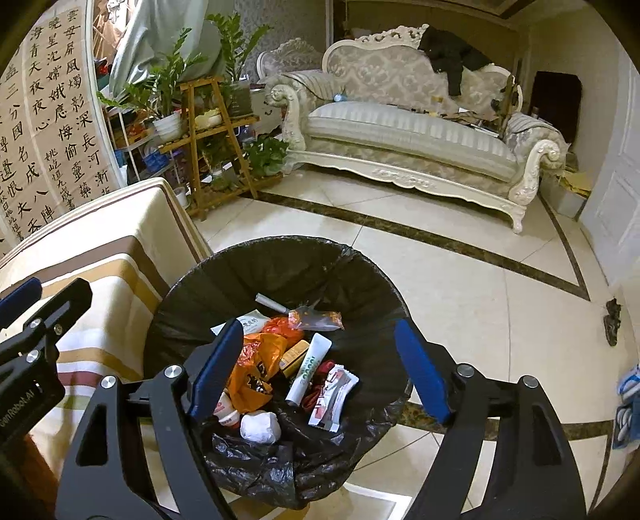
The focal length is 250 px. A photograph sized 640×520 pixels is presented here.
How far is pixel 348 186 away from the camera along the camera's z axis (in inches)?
58.56

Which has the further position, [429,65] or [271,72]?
[271,72]

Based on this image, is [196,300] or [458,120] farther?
[458,120]

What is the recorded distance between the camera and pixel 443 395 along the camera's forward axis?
0.06 metres

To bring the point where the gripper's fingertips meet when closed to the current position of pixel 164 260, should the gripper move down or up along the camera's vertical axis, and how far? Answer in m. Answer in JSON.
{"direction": "up", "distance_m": 0.034}

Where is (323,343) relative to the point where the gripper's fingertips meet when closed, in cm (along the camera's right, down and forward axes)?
(0.3, 6.4, 15.1)

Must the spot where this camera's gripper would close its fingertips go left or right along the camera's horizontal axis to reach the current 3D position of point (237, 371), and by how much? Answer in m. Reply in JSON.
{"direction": "left", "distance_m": 0.079}

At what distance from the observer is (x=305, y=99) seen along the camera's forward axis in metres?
1.26

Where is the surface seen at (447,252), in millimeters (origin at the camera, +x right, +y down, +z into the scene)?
(605, -30, 1074)

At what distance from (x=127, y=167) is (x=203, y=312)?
3.975ft

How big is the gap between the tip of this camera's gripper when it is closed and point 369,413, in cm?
10.5

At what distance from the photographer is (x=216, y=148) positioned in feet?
3.90

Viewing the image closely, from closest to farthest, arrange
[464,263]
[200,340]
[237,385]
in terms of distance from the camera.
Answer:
[237,385]
[200,340]
[464,263]

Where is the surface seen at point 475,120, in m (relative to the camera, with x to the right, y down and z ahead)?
(0.899, -0.801, 1.057)

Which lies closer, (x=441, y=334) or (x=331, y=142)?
(x=441, y=334)

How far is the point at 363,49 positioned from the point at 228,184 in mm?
1497

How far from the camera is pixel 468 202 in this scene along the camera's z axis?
136.5 cm

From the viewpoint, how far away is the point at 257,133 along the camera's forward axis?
2.16 meters

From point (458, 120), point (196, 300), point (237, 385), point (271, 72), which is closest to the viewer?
point (237, 385)

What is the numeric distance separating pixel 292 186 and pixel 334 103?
60.8 centimetres

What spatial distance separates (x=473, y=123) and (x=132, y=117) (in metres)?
2.07

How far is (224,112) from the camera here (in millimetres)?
1002

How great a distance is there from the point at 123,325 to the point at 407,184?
1.46m

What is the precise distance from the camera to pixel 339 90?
1.56m

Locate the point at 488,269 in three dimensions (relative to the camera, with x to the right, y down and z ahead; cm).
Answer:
(80.4, 5.1, 98.6)

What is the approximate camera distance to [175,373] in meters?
0.07

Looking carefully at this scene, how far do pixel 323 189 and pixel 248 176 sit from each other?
457mm
